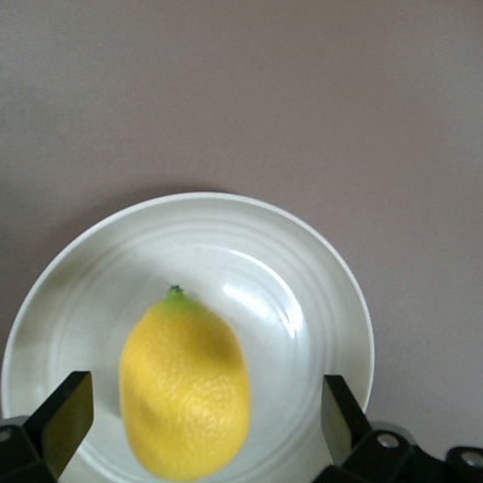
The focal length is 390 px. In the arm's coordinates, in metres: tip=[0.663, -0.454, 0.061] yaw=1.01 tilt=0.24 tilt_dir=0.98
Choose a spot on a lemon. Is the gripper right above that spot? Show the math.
Lemon: at (183, 372)
Where the gripper would land: (206, 389)
Error right in the image: about -0.009 m
Error up in the image: about 0.007 m
Image right, in the arm's axes = (cos(yaw), sin(yaw)) = (cos(1.01), sin(1.01)) = (0.532, 0.847)
Image up, in the arm's axes = (-sin(yaw), cos(yaw)) = (-0.847, 0.532)
Move = error right * image right + error up * image up = -0.009 * (0.532, 0.847) + 0.007 * (-0.847, 0.532) = (-0.011, -0.004) m
Goal = tip + move = (0.663, -0.454) + (-0.011, -0.004) = (0.652, -0.458) m
Length of the move = sqrt((-0.011)^2 + (-0.004)^2) = 0.012 m
Lined up (within 0.02 m)? 0.012 < 0.02, so yes
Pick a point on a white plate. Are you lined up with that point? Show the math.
White plate: at (239, 254)
Where the gripper would land: (206, 389)
Error right in the image: about 0.030 m
Error up in the image: about 0.052 m
Image right, in the arm's axes = (cos(yaw), sin(yaw)) = (cos(1.01), sin(1.01)) = (0.532, 0.847)
Image up, in the arm's axes = (-sin(yaw), cos(yaw)) = (-0.847, 0.532)
Move = error right * image right + error up * image up = 0.030 * (0.532, 0.847) + 0.052 * (-0.847, 0.532) = (-0.028, 0.053) m
Goal = tip + move = (0.663, -0.454) + (-0.028, 0.053) = (0.635, -0.401) m
Length of the move = sqrt((-0.028)^2 + 0.053^2) = 0.060 m
Lined up (within 0.02 m)? 0.060 >= 0.02, so no
